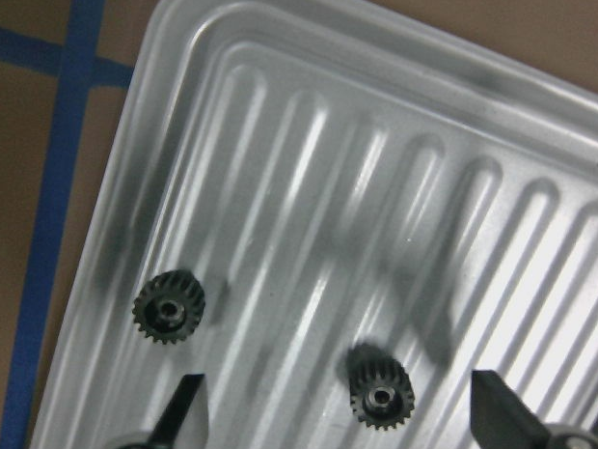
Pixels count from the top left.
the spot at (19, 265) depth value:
156 mm.
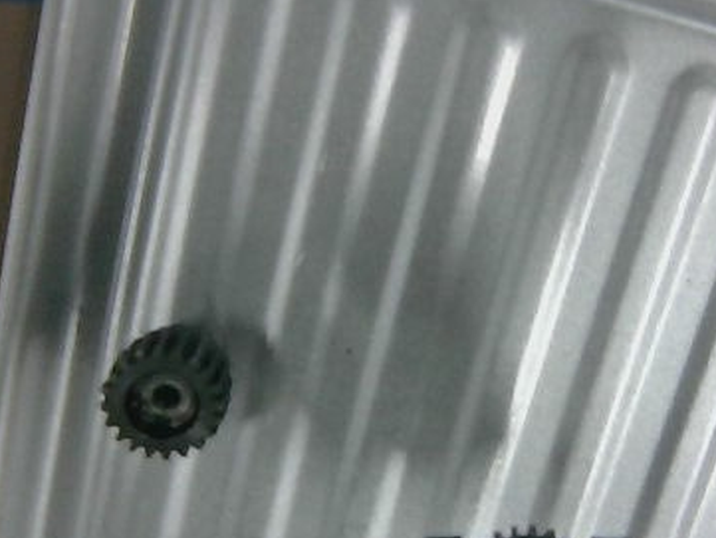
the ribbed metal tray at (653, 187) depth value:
165 mm.
